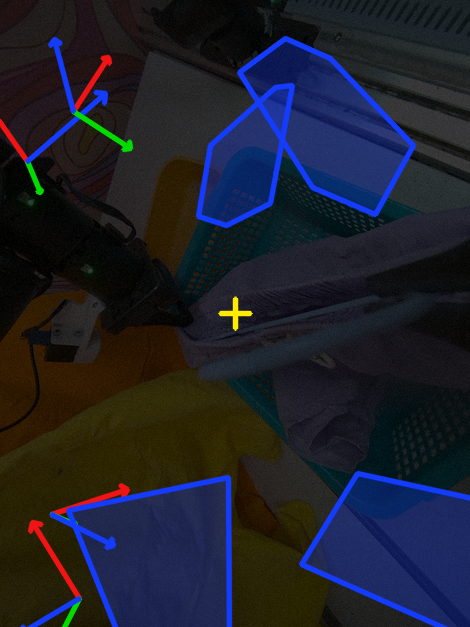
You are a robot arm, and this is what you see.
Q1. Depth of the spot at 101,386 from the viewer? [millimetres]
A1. 394 mm.

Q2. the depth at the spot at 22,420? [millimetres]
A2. 288 mm.

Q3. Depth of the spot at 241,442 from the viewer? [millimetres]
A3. 432 mm.

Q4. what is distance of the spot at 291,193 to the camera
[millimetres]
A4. 344 mm.

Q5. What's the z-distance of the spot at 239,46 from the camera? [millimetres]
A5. 347 mm.

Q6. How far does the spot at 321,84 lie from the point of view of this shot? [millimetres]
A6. 337 mm.

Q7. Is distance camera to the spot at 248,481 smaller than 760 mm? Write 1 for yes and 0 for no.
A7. 1

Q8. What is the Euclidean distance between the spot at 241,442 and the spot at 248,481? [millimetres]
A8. 119 mm.

